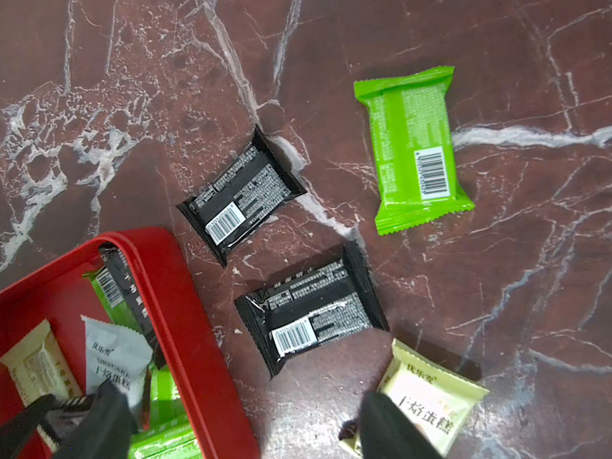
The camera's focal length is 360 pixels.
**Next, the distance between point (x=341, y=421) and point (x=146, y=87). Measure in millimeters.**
261 mm

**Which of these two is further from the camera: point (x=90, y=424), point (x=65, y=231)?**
point (x=65, y=231)

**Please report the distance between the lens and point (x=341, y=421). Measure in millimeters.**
256 mm

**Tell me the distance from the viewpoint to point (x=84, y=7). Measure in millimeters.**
259 mm

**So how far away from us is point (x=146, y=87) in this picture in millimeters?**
257 mm

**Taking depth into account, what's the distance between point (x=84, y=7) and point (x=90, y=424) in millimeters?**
308 mm

